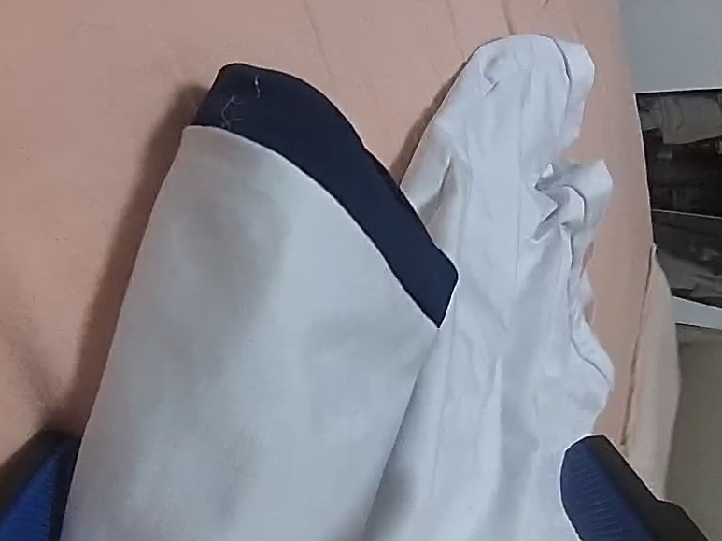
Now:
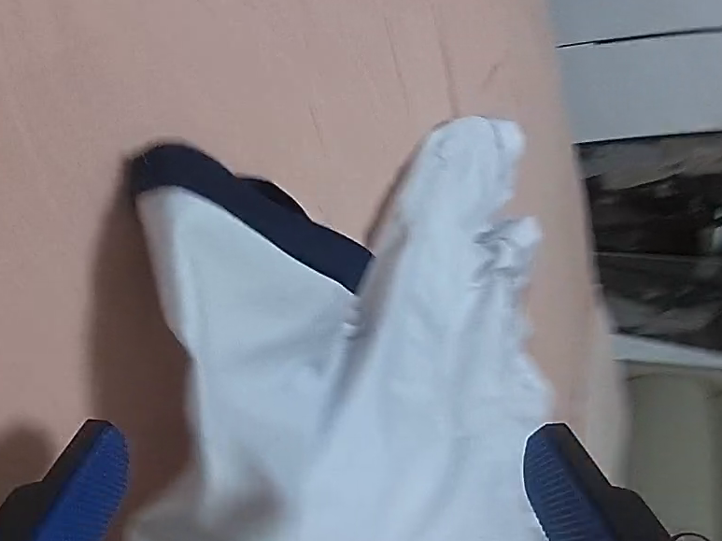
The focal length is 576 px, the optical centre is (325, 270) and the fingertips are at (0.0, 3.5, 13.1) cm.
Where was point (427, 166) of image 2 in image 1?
[474, 90]
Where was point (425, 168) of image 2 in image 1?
[472, 93]
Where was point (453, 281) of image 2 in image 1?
[512, 236]
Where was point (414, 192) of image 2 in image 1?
[458, 120]
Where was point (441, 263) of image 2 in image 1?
[496, 214]
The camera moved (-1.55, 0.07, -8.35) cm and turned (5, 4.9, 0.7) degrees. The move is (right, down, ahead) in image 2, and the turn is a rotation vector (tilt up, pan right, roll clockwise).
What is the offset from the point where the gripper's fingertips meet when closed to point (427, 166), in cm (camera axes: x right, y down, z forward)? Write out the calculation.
In image 1: (474, 90)
Lens distortion: too large to triangulate
Estimated depth ~ 32.9 cm
Right of the camera ~ 6.0 cm
Down from the camera ~ -6.1 cm
Offset = (right, down, depth) - fingertips = (6.0, -6.1, 32.9) - (0.0, 3.5, 13.1) = (6.0, -9.6, 19.8) cm
Would closing now pinch that exact spot? no
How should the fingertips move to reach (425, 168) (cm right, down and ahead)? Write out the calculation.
In image 1: (472, 93)
Lens distortion: too large to triangulate
Estimated depth ~ 32.7 cm
Right of the camera ~ 5.8 cm
Down from the camera ~ -5.9 cm
Offset = (right, down, depth) - fingertips = (5.8, -5.9, 32.7) - (0.0, 3.5, 13.1) = (5.8, -9.4, 19.6) cm
Would closing now pinch that exact spot? no
